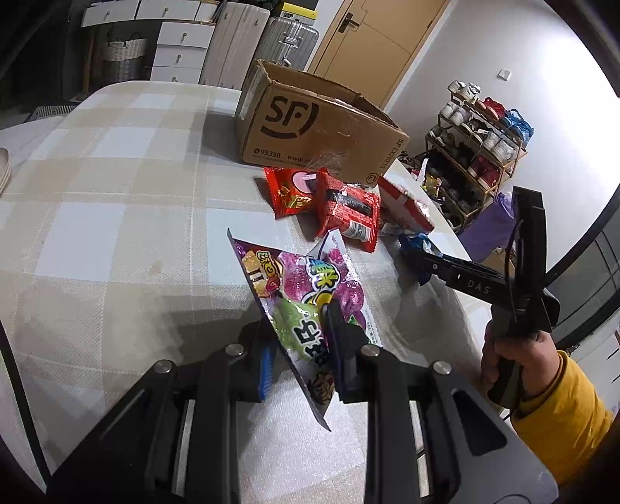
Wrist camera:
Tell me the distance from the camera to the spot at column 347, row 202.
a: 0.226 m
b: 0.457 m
a
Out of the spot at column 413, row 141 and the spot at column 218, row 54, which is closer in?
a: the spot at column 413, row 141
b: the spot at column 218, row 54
b
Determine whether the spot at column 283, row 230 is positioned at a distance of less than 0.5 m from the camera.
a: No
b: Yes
b
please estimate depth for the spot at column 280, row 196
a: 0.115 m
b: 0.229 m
b
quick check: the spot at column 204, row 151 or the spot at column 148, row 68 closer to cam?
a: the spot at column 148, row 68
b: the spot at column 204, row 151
b
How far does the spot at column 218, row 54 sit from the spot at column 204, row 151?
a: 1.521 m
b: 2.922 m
a
